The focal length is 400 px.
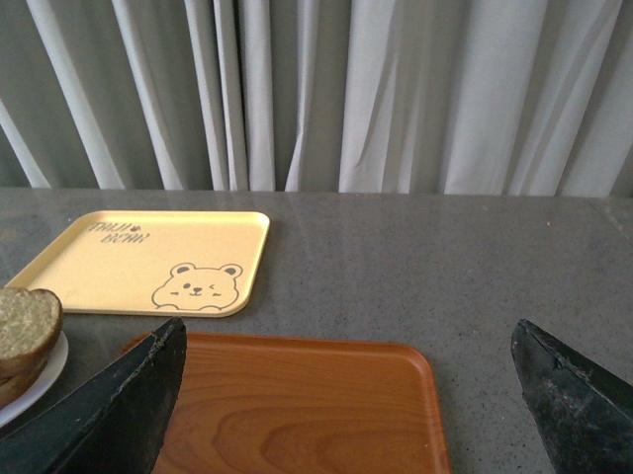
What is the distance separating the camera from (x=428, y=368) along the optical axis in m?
0.365

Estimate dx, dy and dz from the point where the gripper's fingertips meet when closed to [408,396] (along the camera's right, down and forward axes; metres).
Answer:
(0.074, 0.116, 0.250)

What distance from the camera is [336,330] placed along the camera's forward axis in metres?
0.421

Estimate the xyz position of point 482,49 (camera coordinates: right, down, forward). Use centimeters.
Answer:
(22.7, -26.4, 53.6)

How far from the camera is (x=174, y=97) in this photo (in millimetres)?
644

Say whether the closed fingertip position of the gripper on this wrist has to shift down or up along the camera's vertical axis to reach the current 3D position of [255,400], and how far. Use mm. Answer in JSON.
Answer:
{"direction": "down", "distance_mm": 119}

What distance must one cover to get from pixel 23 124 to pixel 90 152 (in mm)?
115

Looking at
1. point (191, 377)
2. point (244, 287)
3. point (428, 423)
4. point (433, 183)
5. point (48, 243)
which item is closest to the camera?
point (428, 423)

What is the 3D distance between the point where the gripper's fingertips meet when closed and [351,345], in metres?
0.307

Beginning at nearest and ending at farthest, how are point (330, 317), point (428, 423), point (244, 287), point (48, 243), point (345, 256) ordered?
point (428, 423) < point (330, 317) < point (244, 287) < point (345, 256) < point (48, 243)

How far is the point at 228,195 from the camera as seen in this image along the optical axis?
2.284 feet

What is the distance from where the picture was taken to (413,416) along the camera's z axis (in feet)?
1.097

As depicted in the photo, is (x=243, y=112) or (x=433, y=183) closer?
(x=243, y=112)

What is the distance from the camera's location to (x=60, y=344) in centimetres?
38.1

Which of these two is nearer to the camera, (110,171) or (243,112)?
(243,112)

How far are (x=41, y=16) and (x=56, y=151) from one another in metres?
0.243

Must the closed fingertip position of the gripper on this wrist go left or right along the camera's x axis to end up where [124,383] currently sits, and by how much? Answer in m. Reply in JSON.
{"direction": "left", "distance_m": 0.044}

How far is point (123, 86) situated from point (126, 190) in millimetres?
182

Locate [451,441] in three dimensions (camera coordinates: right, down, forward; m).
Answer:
(0.109, 0.162, 0.316)

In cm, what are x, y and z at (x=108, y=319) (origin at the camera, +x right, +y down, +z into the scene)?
(-23.7, 8.9, 44.4)

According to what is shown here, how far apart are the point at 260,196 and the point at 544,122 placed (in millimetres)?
462

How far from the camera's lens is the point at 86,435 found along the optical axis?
0.062 meters

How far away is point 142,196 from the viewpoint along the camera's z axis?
0.703 meters

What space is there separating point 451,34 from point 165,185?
1.757 feet

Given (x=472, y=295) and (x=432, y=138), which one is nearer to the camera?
(x=472, y=295)

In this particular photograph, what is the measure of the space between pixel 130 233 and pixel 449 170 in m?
0.519

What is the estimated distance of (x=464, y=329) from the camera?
420 mm
